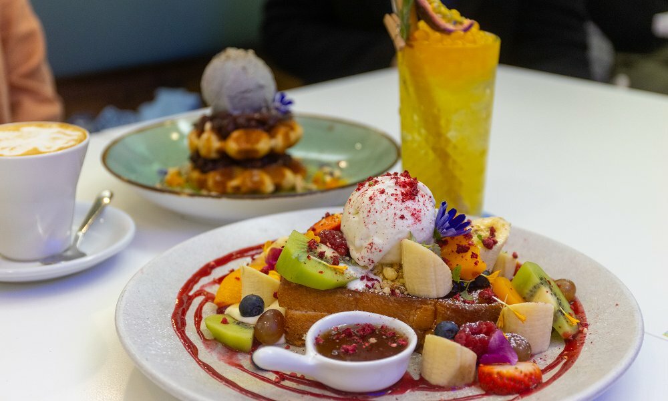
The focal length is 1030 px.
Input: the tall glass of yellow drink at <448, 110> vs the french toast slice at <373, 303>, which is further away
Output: the tall glass of yellow drink
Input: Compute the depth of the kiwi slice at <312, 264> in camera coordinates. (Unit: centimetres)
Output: 57.1 centimeters
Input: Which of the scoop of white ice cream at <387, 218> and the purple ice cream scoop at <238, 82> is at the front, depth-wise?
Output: the scoop of white ice cream
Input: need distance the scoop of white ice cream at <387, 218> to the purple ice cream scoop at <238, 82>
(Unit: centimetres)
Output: 25.2 centimeters
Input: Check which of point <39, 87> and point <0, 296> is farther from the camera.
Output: point <39, 87>
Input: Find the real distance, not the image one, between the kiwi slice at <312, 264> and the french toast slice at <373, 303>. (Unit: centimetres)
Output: 4.1 centimeters
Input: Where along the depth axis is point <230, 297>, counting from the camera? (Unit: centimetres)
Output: 60.0 centimeters
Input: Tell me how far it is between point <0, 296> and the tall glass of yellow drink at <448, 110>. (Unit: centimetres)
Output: 31.0 centimeters
